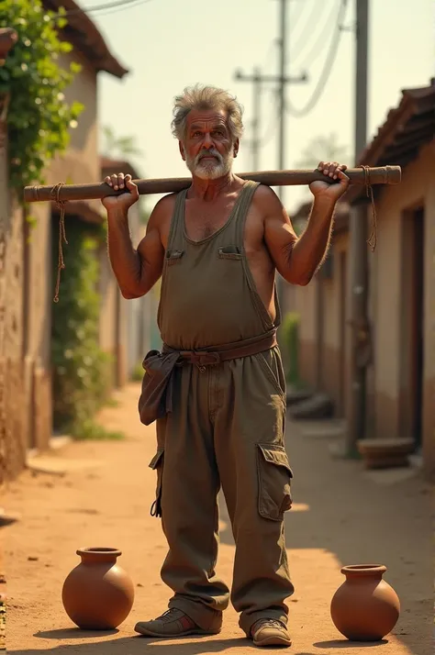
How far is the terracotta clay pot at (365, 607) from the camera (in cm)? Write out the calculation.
Endpoints: (365, 564), (365, 641)
Actual size ≈ 31.9 cm
Apparent size = 641 − 564 = 77 px
Focal length ≈ 1160 px
Distance = focal length × actual size / apparent size = 1160 × 31.9 / 77 = 480.6 cm
